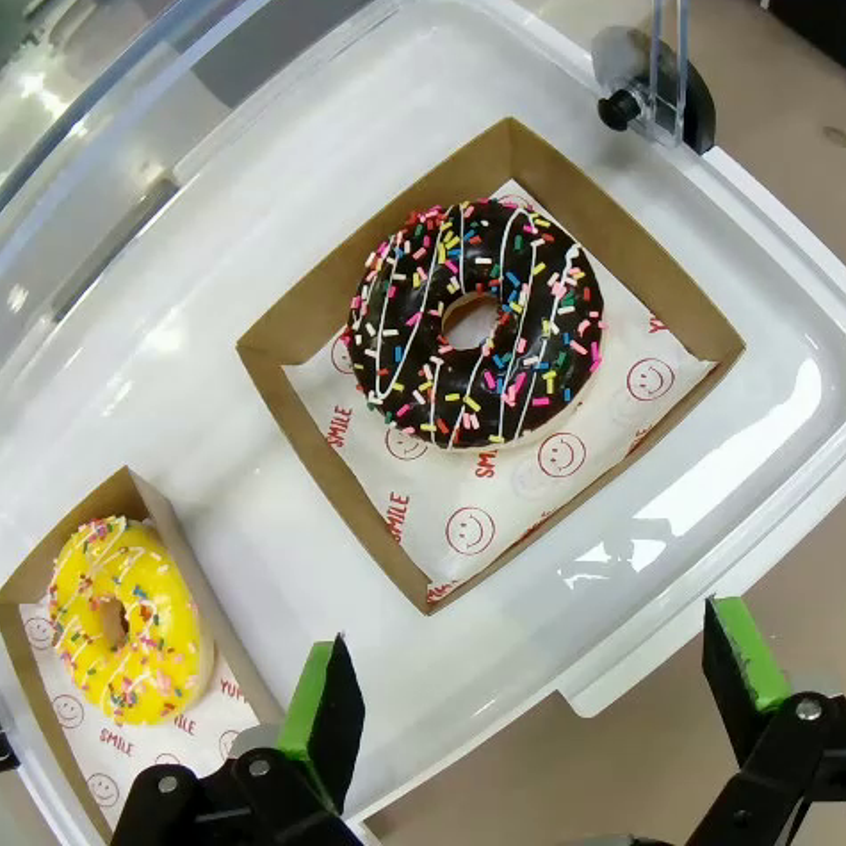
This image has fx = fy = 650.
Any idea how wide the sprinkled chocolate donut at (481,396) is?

approximately 3.5 inches

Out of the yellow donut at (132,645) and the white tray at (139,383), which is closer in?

the yellow donut

